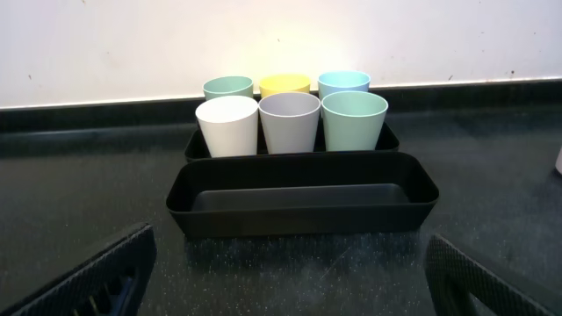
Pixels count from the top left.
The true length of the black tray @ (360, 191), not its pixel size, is 26.1 cm.
